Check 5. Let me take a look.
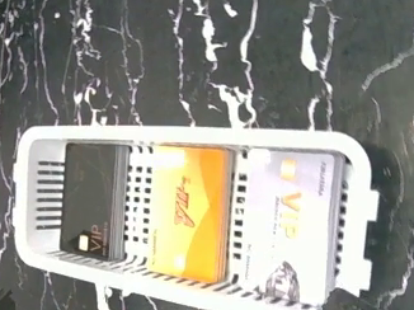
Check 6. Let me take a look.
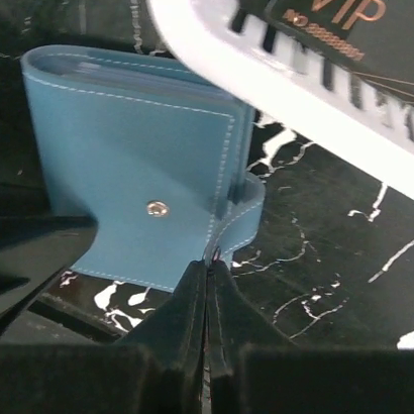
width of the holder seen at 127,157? approx. 80 millimetres
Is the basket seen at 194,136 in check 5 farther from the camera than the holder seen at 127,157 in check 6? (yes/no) yes
